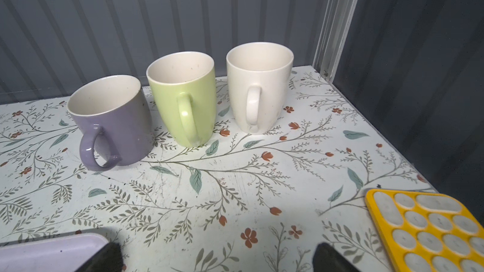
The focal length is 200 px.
Q: Suppose the mug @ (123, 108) moved straight down the image without any sideways drift. Would it end up in the left half of the frame?
A: yes
Q: Viewed in portrait after an anticlockwise quarter-turn, does the mug lie toward the top or bottom?
A: bottom
